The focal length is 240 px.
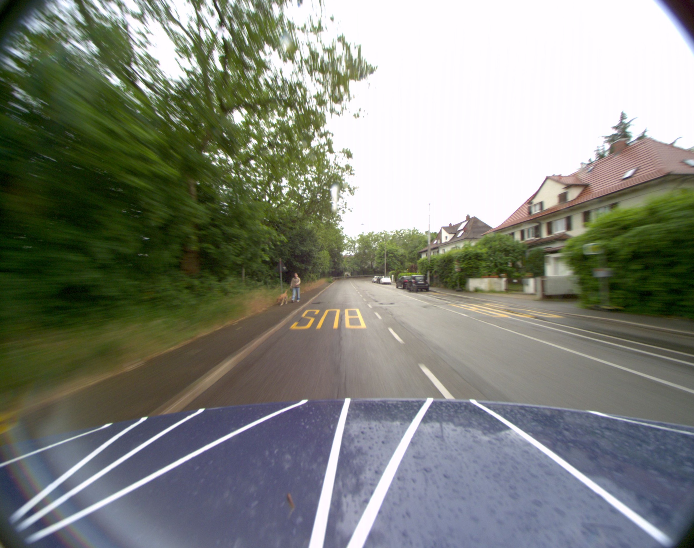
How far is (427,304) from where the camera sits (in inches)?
534

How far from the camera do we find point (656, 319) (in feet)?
25.2

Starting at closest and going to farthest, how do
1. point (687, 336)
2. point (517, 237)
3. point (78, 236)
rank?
1. point (78, 236)
2. point (687, 336)
3. point (517, 237)

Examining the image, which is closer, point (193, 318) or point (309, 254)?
point (193, 318)

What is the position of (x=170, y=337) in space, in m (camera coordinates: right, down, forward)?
(-4.32, 1.46, 5.91)

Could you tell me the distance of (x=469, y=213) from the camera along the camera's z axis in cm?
4614

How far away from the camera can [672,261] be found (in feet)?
23.6

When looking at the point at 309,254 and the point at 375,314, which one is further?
the point at 309,254

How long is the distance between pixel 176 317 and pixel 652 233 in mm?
14339

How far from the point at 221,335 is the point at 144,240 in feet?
11.6

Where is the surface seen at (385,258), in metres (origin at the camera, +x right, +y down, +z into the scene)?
(9.90, -4.82, 65.72)

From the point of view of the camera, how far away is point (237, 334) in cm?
661

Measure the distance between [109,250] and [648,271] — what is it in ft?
48.2

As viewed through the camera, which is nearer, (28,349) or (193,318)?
(28,349)

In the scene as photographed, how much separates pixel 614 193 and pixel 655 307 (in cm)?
1538

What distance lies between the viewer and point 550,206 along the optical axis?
24.6m

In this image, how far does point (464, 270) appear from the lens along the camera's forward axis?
20.4 m

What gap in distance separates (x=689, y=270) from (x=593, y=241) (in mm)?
2730

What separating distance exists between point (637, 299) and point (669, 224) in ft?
8.40

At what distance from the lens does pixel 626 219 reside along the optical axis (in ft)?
28.0

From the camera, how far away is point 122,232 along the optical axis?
519cm

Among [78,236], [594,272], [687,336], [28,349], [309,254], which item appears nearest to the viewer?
[28,349]

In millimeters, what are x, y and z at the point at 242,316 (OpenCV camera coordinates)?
(-3652, 1371, 8385)
